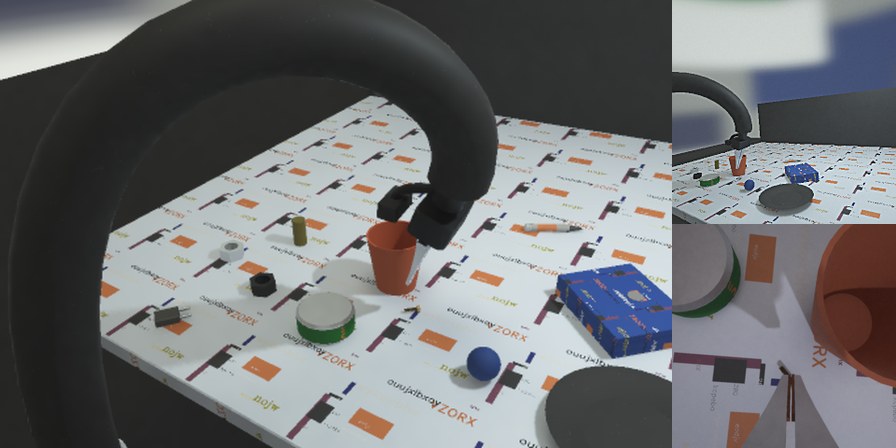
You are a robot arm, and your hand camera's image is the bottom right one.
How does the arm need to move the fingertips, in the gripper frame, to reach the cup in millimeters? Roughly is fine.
80 right, 44 up, 53 forward
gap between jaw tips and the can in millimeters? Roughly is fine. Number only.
113
